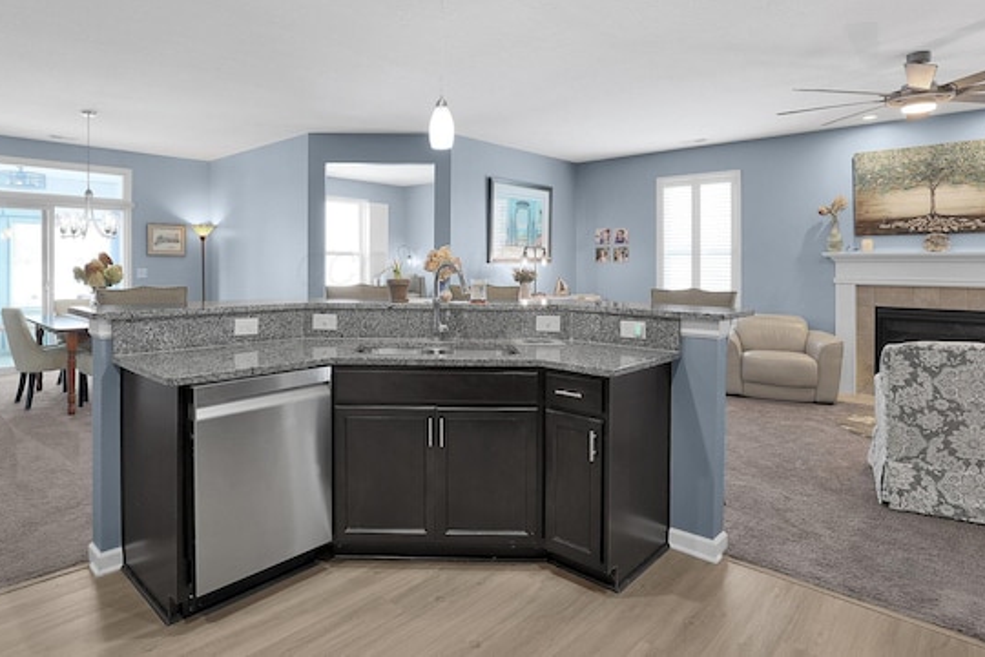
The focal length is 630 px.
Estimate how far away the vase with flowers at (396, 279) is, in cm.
335.9
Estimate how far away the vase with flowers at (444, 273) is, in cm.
327.9
